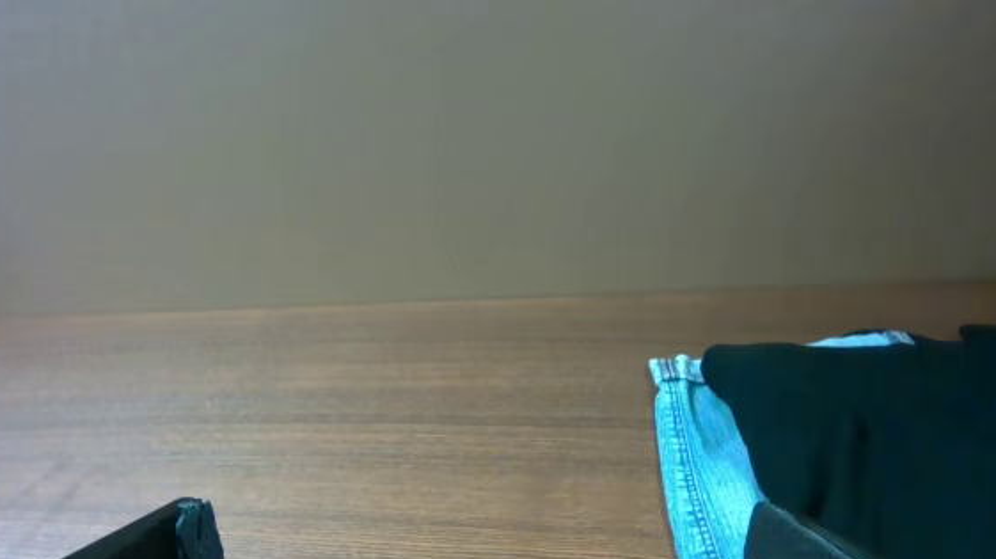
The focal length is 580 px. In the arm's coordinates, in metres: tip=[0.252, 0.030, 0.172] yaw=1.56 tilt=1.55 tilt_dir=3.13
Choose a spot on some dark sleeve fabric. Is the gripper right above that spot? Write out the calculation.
Dark sleeve fabric: pixel (901, 433)
Spot straight below the gripper: below the picture
Gap right in the picture ≈ 0.237 m
Gap up in the picture ≈ 0.210 m
Picture right, in the arm's axes = (cos(yaw), sin(yaw)) = (cos(1.56), sin(1.56)) = (0.011, 1.000)
Picture up, in the arm's axes = (-sin(yaw), cos(yaw)) = (-1.000, 0.011)
Move = gap right · picture right + gap up · picture up = 0.237 · (0.011, 1.000) + 0.210 · (-1.000, 0.011) = (-0.207, 0.239) m
Target = tip + move = (0.252, 0.030) + (-0.207, 0.239) = (0.045, 0.269) m
Length of the move = √((-0.207)² + 0.239²) = 0.316 m
Lined up (within 0.02 m)? 0.316 ≥ 0.02, so no
